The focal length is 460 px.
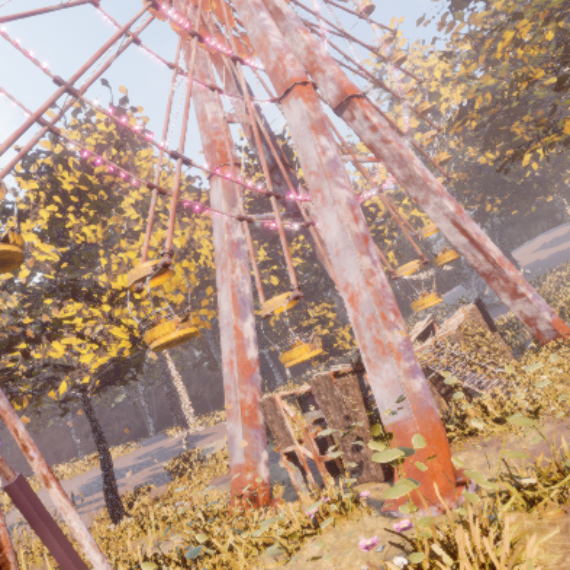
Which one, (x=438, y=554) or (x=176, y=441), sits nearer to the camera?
(x=438, y=554)

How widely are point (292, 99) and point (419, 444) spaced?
16.0 meters

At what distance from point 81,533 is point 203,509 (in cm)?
1785

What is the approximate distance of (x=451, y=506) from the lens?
38.6 feet

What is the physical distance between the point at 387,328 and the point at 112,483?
56.9 ft

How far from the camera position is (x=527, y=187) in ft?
177

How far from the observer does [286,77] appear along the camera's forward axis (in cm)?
2003

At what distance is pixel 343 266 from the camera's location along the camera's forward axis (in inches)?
634

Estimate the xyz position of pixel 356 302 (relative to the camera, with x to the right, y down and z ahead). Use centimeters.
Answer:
(228, 55, 1544)

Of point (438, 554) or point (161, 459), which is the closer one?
point (438, 554)

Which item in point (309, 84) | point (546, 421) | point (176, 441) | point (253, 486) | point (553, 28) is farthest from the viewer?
point (176, 441)

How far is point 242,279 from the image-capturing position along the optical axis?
21.6m

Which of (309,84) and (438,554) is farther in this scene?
(309,84)

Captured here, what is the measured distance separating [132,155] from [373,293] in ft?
149

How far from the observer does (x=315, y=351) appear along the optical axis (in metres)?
17.5

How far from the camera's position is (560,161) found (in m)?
52.4

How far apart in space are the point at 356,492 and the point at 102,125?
160ft

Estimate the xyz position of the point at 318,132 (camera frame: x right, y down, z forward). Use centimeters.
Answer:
(126, -606, 1846)

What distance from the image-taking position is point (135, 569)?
15528mm

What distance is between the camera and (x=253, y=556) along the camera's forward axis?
13.4 m

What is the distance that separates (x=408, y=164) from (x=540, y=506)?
17.2 m

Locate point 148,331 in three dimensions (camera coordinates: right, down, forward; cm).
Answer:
(-421, 140, 1394)

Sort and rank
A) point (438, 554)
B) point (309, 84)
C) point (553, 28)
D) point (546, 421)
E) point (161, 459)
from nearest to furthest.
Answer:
point (438, 554) → point (546, 421) → point (309, 84) → point (553, 28) → point (161, 459)
